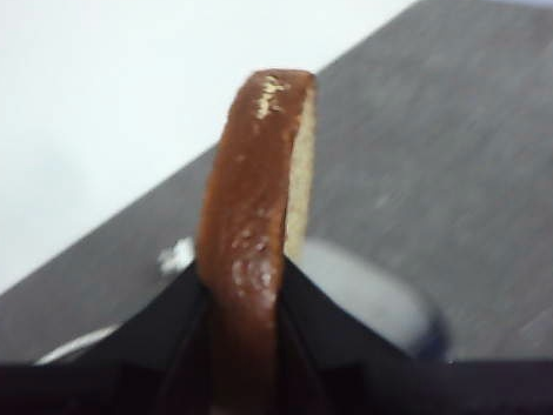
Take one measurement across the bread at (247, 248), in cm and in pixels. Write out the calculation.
Physical span ≈ 1.7 cm
Endpoints: (195, 239), (282, 255)
Apparent span = √((282 - 195)² + (255 - 239)²) = 88 px
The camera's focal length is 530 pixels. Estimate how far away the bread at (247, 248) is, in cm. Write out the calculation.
Depth = focal length × physical span / apparent span = 530 × 1.7 / 88 = 10.2 cm
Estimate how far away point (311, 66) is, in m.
0.934
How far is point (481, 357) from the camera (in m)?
0.481
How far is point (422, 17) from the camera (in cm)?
102.5
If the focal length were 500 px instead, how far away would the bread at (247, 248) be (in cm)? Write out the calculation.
Depth = focal length × physical span / apparent span = 500 × 1.7 / 88 = 9.7 cm
